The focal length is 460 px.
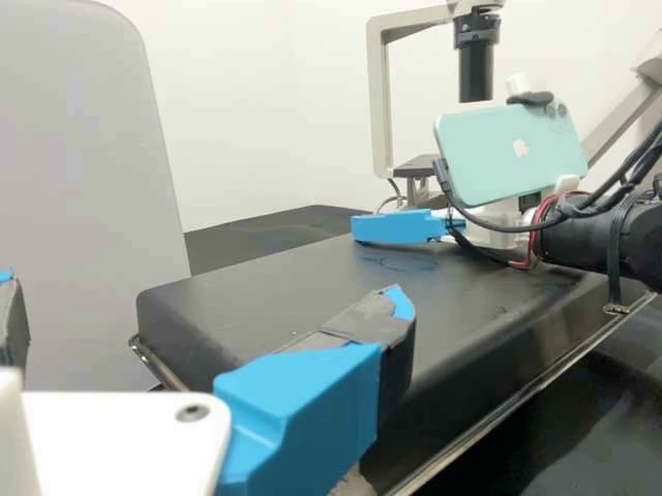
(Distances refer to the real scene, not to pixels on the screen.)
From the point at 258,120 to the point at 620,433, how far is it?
44.73 inches

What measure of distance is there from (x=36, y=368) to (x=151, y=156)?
0.21 metres

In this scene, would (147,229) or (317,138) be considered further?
(317,138)

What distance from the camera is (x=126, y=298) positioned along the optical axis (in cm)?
43.7

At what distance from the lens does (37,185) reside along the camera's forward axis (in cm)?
37.7

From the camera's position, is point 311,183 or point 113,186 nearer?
point 113,186

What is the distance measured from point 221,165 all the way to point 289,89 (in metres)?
0.31

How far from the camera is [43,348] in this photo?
39.6 cm

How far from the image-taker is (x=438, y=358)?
23.5 cm

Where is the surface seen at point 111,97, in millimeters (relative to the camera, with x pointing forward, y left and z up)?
(407, 189, 132)

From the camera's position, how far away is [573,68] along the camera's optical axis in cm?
86.7

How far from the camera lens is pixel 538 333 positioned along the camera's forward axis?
0.28 m

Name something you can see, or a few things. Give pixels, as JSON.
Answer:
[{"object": "box", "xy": [342, 300]}]

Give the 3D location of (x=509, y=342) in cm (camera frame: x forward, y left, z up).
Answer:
(26.3, -10.2, -5.3)

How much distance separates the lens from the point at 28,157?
0.37 meters

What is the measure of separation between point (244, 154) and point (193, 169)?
0.507 feet

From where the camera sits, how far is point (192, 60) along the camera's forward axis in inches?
44.42

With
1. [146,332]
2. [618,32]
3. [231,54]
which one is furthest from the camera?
[231,54]
